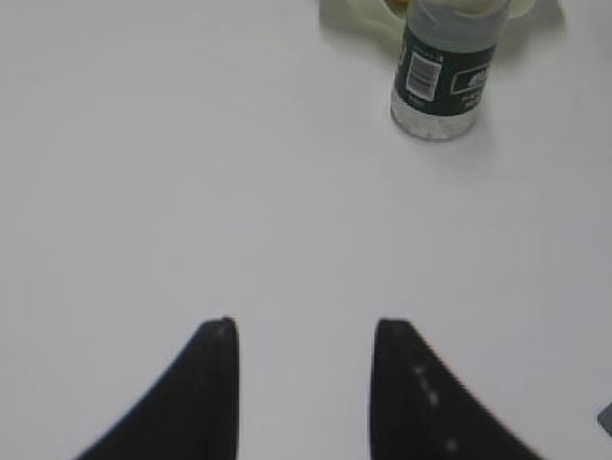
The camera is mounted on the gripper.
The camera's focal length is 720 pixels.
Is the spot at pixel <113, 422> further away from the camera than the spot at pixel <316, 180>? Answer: no
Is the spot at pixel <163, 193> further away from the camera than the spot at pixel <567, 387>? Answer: yes
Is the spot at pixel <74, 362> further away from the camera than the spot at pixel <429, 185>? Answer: no
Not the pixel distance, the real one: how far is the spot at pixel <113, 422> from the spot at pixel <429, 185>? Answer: I'd say 0.235 meters.
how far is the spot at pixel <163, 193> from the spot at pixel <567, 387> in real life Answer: Estimated: 0.254 meters.
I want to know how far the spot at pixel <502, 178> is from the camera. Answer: It's roughly 0.470 meters from the lens.
